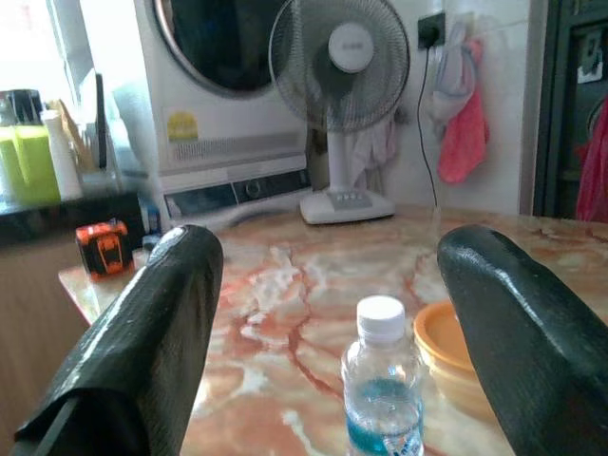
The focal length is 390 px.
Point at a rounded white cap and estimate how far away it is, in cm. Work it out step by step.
Location: (381, 313)
Edge pixels: (357, 319), (405, 319)
Size in the image = 405 - 357 = 48 px
Physical size ≈ 3.0 cm
Depth = focal length * physical size / size in the image = 390 * 3.0 / 48 = 24.4 cm
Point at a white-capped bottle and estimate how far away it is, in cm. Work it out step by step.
Location: (381, 363)
Edge pixels: (342, 376), (422, 375)
Size in the image = sqrt((422 - 342)^2 + (376 - 375)^2) = 80 px
Physical size ≈ 5.4 cm
Depth = focal length * physical size / size in the image = 390 * 5.4 / 80 = 26.3 cm
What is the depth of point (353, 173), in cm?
126.1
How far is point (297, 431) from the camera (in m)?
0.32
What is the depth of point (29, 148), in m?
1.07
